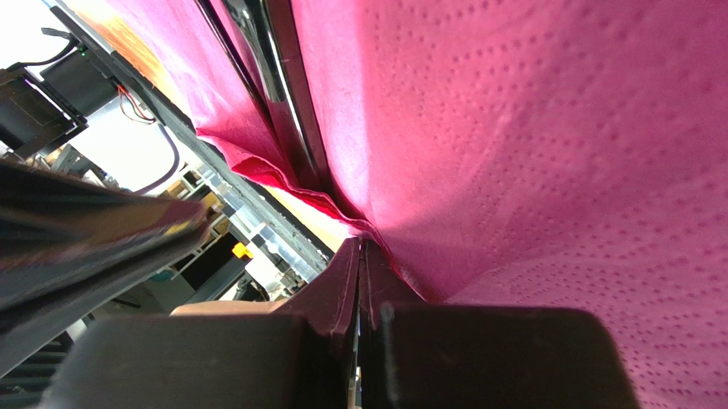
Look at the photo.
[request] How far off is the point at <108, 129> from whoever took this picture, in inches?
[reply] 18.7 in
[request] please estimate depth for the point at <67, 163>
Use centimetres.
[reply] 46.1 cm
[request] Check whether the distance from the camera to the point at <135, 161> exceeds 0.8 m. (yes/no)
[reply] no
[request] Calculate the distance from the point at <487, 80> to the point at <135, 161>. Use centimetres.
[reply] 56.5 cm
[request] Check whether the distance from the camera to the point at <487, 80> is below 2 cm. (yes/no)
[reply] no
